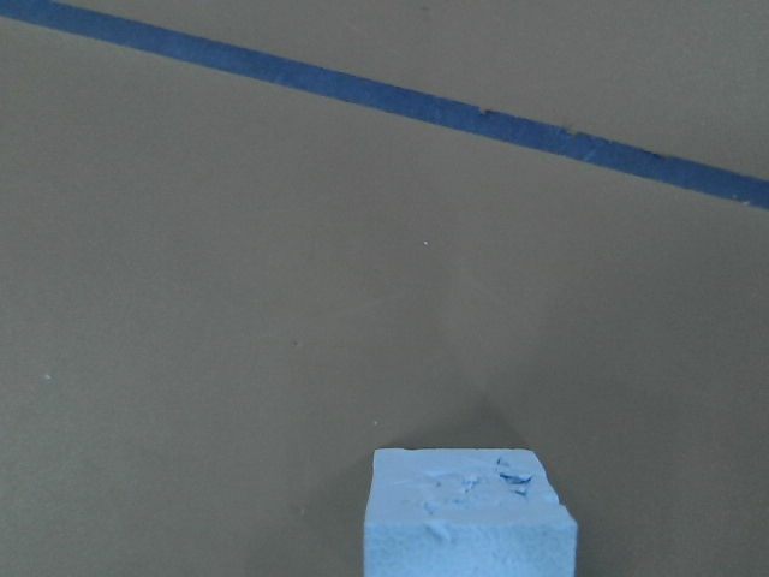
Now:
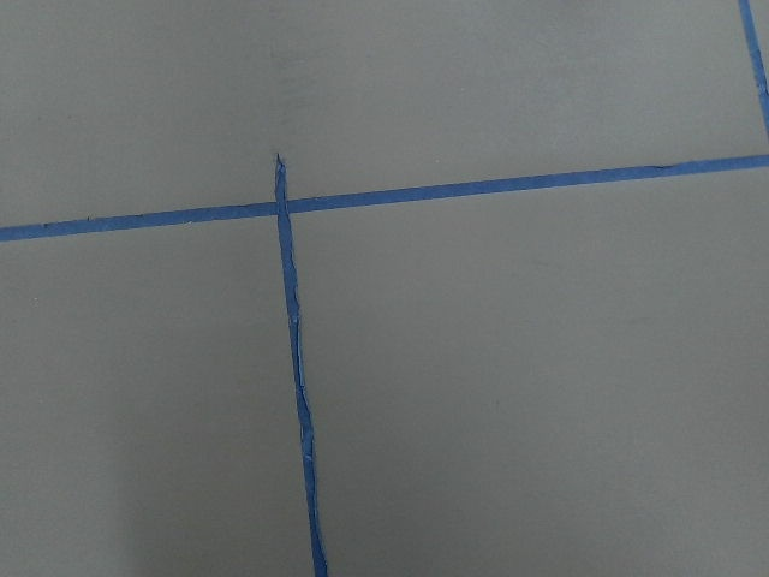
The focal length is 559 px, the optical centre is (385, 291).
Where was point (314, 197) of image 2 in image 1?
out of view
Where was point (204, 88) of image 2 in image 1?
out of view
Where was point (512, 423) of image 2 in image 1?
out of view
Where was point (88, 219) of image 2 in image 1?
[558, 126]
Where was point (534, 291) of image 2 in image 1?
out of view
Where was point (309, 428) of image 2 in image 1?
out of view
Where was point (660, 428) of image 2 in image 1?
out of view
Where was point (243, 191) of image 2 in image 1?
out of view
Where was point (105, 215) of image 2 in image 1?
[591, 131]
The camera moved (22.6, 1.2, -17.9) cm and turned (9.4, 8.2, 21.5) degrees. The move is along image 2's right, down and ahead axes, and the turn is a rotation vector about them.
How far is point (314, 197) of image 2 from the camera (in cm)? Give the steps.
Match in image 1: out of view, so can't triangulate
Depth ≈ 41.7 cm
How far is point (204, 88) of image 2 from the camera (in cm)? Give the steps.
Match in image 1: out of view, so can't triangulate
Depth ≈ 41.8 cm
